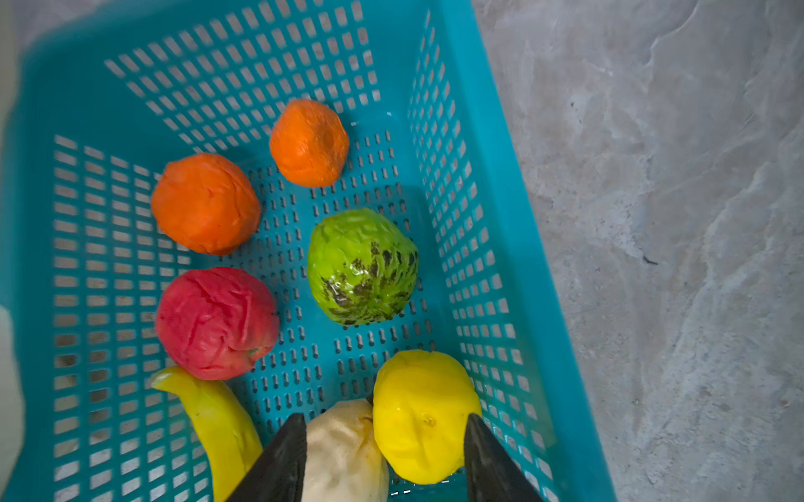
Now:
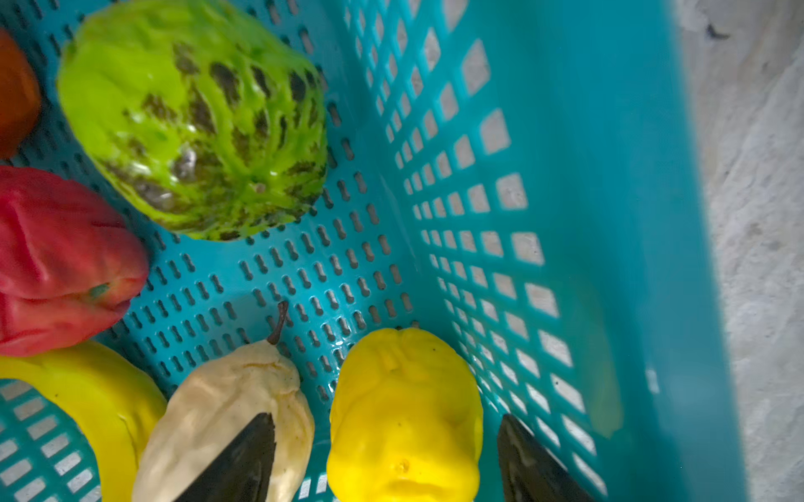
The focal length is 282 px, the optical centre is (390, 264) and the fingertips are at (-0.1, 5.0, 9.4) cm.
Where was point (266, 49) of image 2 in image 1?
[401, 243]
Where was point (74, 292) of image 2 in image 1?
[247, 349]
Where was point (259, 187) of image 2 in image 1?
[378, 300]
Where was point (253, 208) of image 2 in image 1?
[372, 311]
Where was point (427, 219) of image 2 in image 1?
[462, 319]
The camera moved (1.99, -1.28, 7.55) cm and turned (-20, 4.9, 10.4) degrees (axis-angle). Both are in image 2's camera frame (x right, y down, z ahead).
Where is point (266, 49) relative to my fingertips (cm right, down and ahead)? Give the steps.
In image 1: (401, 243)
Lens distortion: small
With the camera's turn undone = (401, 243) rotated by (20, -4.9, -10.4) degrees = (363, 138)
Parallax in x = 363 - 266 = 97 px
Pixels from centre = 363 - 390 = -27 px
Depth = (focal length × move right - pixels from centre × move ahead) / parallax = (282 × 1.99 - (-27) × 7.55) / 97 = (561.18 - (-203.85)) / 97 = 765.03 / 97 = 7.9 cm
Right of the camera ≈ -3.5 cm
Down from the camera ≈ -5.7 cm
From the fingertips = (right, down, depth) - fingertips = (-3.5, -5.7, 7.9) - (-0.1, 5.0, 9.4) = (-3.4, -10.7, -1.5) cm
Would closing now pinch that exact spot? no
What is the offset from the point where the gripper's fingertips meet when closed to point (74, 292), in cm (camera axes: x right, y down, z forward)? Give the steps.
In image 1: (247, 349)
Lens distortion: small
With the camera's turn undone = (247, 349) rotated by (20, -4.9, -10.4) degrees = (234, 276)
Parallax in x = 234 - 74 = 160 px
Pixels from centre = 234 - 390 = -156 px
Depth = (focal length × move right - pixels from centre × move ahead) / parallax = (282 × 1.99 - (-156) × 7.55) / 160 = (561.18 - (-1177.8)) / 160 = 1738.98 / 160 = 10.9 cm
Right of the camera = (x - centre x) × depth / focal length = (74 - 390) × 10.9 / 282 = -12.2 cm
Down from the camera = (y - centre y) × depth / focal length = (292 - 264) × 10.9 / 282 = 1.1 cm
From the fingertips = (right, down, depth) - fingertips = (-12.2, 1.1, 10.9) - (-0.1, 5.0, 9.4) = (-12.1, -3.9, 1.5) cm
Would closing now pinch that exact spot? no
